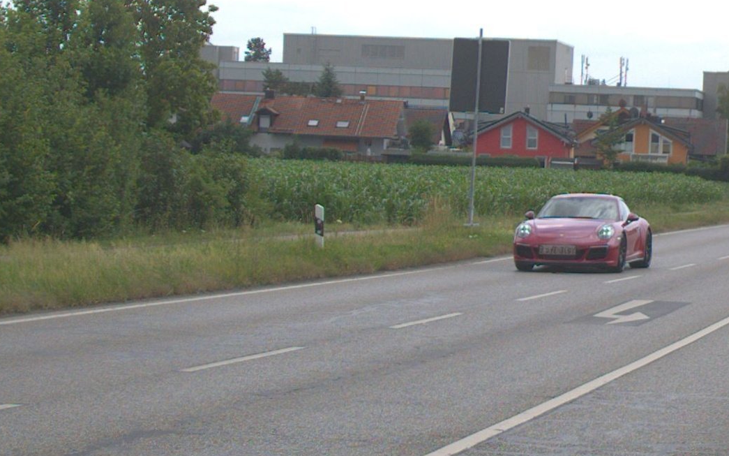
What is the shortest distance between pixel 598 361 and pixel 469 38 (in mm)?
31745

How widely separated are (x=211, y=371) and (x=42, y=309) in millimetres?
6744

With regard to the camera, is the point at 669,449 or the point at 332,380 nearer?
the point at 669,449

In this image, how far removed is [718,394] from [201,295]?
39.2 feet

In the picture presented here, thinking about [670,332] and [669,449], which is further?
[670,332]

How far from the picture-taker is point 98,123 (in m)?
46.3

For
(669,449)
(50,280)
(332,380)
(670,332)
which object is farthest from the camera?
(50,280)

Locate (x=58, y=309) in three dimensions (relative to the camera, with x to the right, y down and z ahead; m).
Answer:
(-3.10, 0.81, 24.39)

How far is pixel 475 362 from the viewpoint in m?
19.2

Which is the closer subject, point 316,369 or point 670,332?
point 316,369

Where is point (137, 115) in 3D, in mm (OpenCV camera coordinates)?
(-4619, -2281, 48953)

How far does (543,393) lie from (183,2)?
3955cm

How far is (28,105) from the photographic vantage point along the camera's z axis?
42.4 metres

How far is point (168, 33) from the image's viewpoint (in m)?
55.7

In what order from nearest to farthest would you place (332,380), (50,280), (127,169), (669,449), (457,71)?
(669,449), (332,380), (50,280), (127,169), (457,71)

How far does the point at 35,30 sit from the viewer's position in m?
44.5

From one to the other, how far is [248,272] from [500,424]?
17.2 meters

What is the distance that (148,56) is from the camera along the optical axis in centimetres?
5118

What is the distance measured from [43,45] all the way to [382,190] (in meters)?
15.7

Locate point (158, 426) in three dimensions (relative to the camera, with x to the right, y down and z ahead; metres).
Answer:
(-1.18, 1.13, 13.84)

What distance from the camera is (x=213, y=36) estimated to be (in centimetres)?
5661

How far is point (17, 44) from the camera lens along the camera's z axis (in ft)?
144

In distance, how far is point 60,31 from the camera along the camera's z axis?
164 feet
